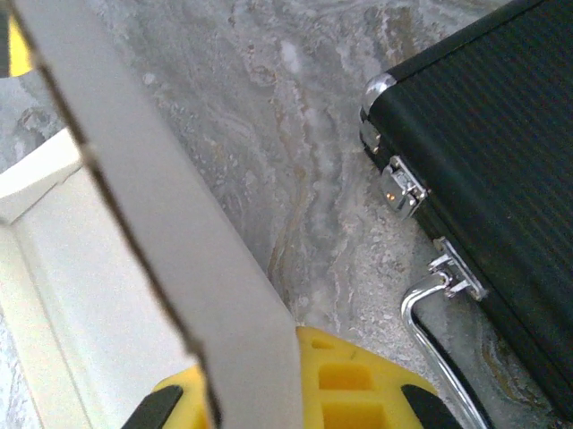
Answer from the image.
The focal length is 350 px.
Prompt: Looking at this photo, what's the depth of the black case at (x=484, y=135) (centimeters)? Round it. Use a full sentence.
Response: Looking through the camera, the black case at (x=484, y=135) is about 16 centimeters away.

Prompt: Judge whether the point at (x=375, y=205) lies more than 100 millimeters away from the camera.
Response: yes

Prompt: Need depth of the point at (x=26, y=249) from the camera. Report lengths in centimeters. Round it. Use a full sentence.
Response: The camera sees the point at (x=26, y=249) at a depth of 23 centimeters.

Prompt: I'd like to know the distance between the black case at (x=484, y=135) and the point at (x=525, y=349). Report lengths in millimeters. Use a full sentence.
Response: The point at (x=525, y=349) lies at a distance from the black case at (x=484, y=135) of about 98 millimeters.

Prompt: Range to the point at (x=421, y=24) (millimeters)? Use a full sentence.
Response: Along the camera's viewing axis, the point at (x=421, y=24) is 259 millimeters out.

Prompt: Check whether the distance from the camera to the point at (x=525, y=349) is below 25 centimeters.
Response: yes

